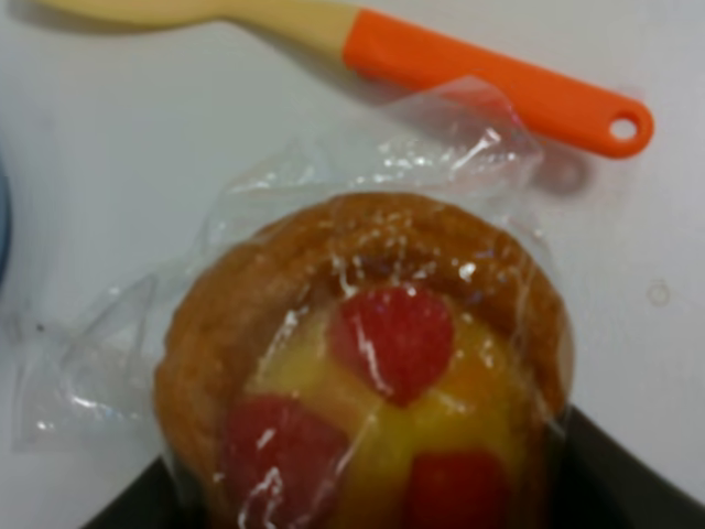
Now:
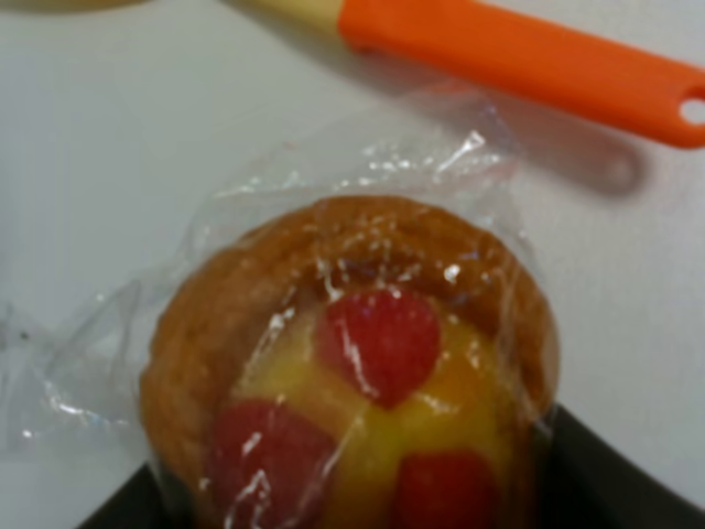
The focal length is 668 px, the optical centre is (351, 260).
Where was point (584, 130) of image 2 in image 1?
[541, 142]
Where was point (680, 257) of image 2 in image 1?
[615, 242]
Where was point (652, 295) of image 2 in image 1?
[593, 272]
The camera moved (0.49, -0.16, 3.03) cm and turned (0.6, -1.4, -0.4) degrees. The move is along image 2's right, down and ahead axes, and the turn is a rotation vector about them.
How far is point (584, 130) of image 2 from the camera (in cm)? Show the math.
Same point in image 1: (541, 142)
Lens distortion: small
Corrected for the turn = (541, 142) rotated by (-0.6, 1.4, 0.4) degrees = (559, 150)
Disparity in x = 559 - 584 = -25 px
Pixels from centre = 559 - 351 = 208 px
Depth = (focal length * move right - pixels from centre * move ahead) / disparity = (668 * 0.49 - 208 * 3.03) / (-25) = (327.32 - 630.24) / (-25) = -302.92 / (-25) = 12.1 cm
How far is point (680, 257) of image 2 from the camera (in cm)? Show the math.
Same point in image 1: (615, 242)
Lens distortion: small
Corrected for the turn = (615, 242) rotated by (-0.6, 1.4, 0.4) degrees = (634, 251)
Disparity in x = 634 - 680 = -46 px
Pixels from centre = 634 - 351 = 283 px
Depth = (focal length * move right - pixels from centre * move ahead) / disparity = (668 * 0.49 - 283 * 3.03) / (-46) = (327.32 - 857.49) / (-46) = -530.17 / (-46) = 11.5 cm
